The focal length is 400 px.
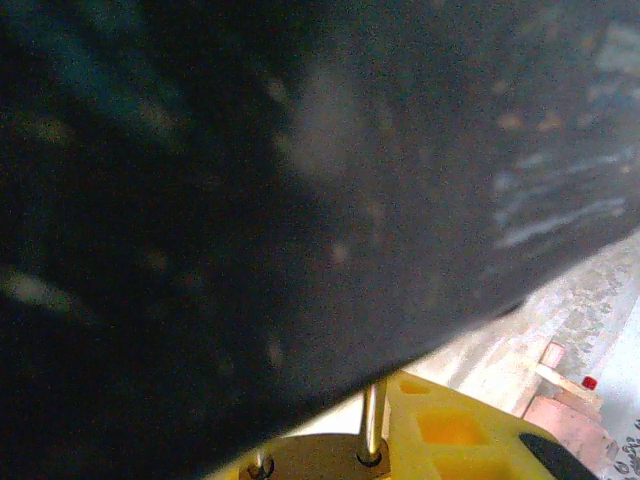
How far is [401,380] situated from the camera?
0.270 ft

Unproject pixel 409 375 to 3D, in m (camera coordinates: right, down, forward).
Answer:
(0.021, 0.028, 0.084)

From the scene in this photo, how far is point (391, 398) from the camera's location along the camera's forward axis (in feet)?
0.243

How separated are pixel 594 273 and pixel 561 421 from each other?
12.2 cm

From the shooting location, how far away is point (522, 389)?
0.303 meters

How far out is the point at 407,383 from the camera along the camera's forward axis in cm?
8.1

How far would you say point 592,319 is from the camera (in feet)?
1.185

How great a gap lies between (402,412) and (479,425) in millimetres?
13

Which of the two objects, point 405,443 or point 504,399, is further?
point 504,399

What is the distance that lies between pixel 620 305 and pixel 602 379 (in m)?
0.172

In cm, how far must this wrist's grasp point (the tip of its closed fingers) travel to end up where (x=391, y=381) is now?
2.1

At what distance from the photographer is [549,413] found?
29.5cm

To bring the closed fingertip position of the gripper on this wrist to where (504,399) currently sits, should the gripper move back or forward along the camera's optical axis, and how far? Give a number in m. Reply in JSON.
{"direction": "forward", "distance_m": 0.191}

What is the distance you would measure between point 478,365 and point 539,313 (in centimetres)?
7.3

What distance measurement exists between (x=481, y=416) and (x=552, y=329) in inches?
11.07

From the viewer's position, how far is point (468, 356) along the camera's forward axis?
0.226 meters

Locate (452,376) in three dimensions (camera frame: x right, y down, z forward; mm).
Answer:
(79, 75, 221)

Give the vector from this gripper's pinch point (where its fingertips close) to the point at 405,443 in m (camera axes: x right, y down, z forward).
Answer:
(0.013, -0.003, -0.033)

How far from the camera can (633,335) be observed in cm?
50.5

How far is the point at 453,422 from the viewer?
0.234ft

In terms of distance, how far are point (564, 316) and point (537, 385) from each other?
2.42 inches

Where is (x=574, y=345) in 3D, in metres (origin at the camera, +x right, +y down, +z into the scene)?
(0.237, 0.093, 0.353)
